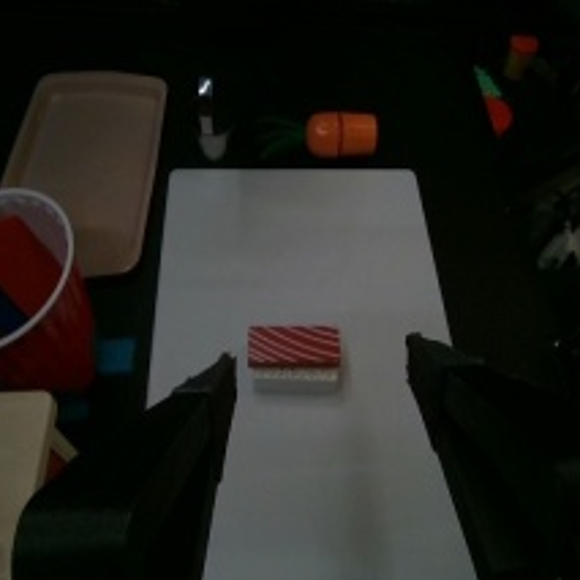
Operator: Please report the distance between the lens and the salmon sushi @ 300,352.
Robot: 34.5cm
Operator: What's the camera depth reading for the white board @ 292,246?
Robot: 42.8cm
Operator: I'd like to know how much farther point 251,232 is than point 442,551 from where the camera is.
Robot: 12.3cm
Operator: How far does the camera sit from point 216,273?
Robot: 41.1cm
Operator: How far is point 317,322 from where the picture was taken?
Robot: 39.1cm
